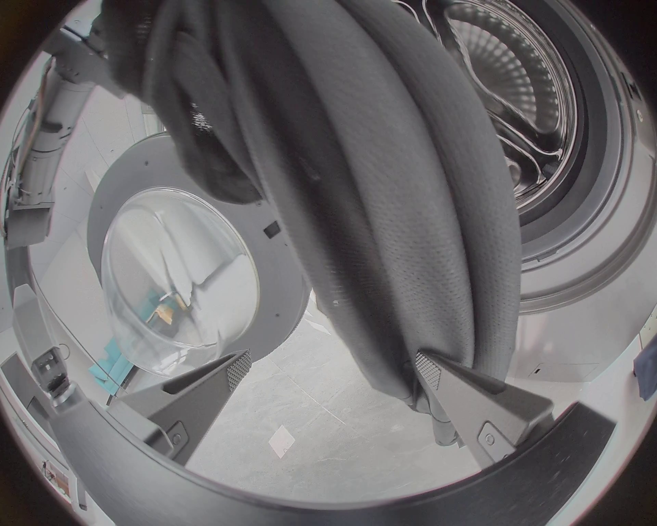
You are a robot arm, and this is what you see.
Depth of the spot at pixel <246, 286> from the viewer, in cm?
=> 25.1 cm
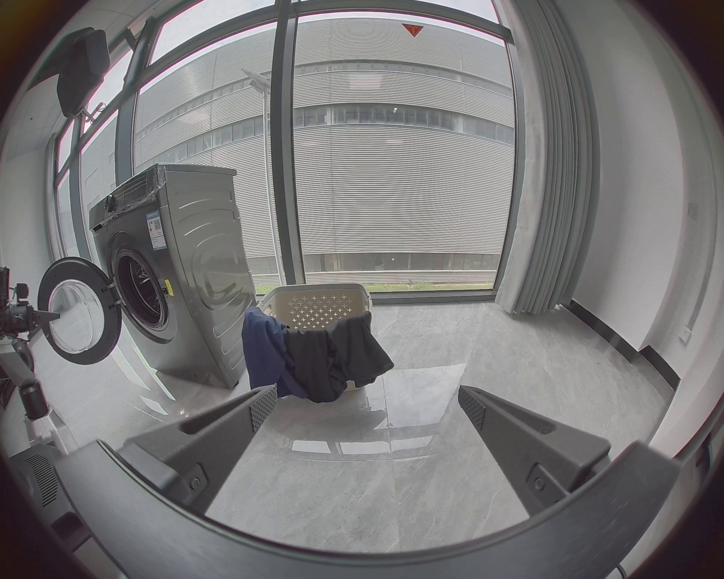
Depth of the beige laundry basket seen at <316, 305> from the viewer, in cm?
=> 79.0 cm
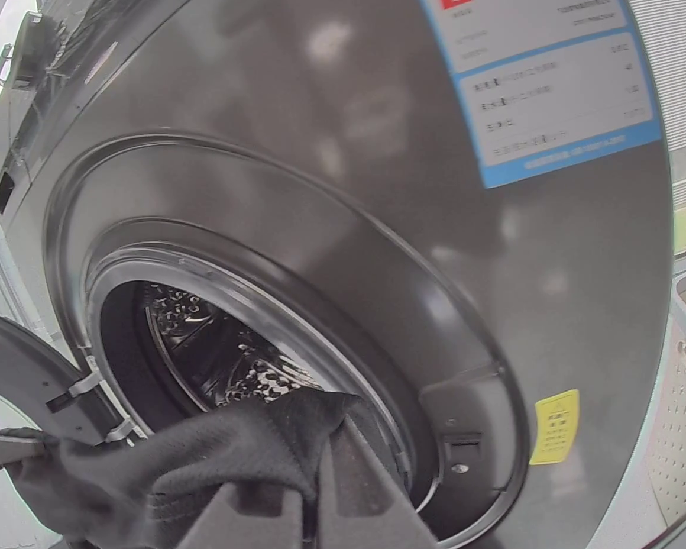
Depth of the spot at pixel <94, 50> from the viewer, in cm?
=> 10.3 cm
